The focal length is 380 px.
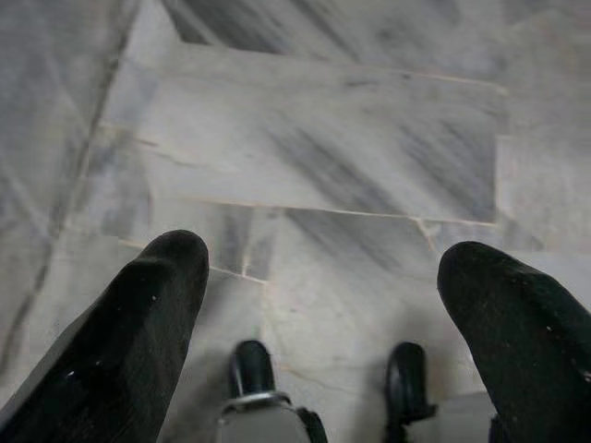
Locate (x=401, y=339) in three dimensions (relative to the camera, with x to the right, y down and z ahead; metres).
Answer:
(0.181, 0.207, 0.677)

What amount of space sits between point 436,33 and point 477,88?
0.157m

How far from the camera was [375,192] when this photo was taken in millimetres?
733

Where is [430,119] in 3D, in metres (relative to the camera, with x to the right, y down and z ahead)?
(0.279, -0.222, 0.803)

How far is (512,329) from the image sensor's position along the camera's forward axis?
0.071m

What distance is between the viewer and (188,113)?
2.408ft

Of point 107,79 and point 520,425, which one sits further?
point 107,79

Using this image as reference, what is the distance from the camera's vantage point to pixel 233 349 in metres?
0.627

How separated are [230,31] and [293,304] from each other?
1.940ft

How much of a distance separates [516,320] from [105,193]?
0.714 meters

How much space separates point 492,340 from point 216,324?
60.6cm

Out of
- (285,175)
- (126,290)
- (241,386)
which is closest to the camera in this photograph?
(126,290)

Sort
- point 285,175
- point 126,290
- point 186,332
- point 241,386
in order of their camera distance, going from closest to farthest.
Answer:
point 126,290
point 186,332
point 241,386
point 285,175

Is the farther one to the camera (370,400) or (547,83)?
(547,83)

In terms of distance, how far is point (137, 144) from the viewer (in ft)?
2.291

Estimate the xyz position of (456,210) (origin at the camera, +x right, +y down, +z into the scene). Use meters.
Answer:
(0.311, -0.025, 0.749)

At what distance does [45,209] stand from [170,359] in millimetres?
704

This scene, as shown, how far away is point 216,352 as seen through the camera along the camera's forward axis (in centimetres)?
62.8

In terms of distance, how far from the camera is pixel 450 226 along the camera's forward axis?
0.738 m

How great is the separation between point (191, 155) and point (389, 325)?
0.478 metres

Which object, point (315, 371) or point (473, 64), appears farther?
point (473, 64)

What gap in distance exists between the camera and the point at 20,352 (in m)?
0.591

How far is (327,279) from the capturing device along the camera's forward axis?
68.0cm
